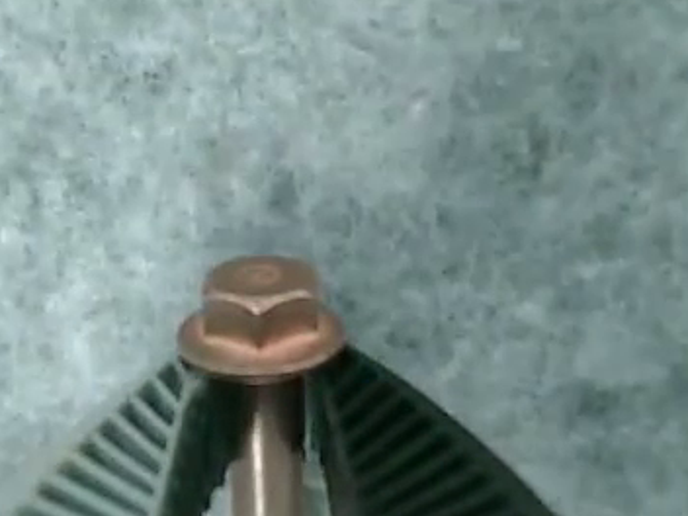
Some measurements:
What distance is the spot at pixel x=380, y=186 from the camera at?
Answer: 5.2 inches
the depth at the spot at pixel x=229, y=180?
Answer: 5.1 inches
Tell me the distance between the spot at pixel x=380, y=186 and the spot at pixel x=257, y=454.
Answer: 1.7 inches
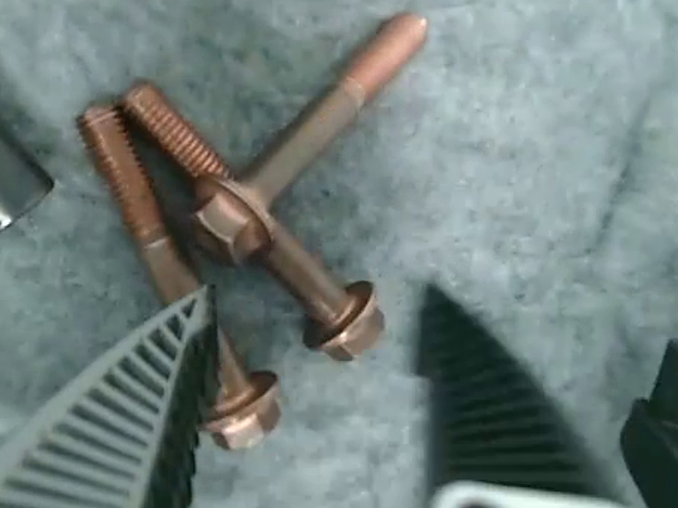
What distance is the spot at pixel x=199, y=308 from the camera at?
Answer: 4.6 inches
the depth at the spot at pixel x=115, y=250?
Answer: 5.2 inches
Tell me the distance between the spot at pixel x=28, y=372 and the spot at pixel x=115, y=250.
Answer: 1.2 inches
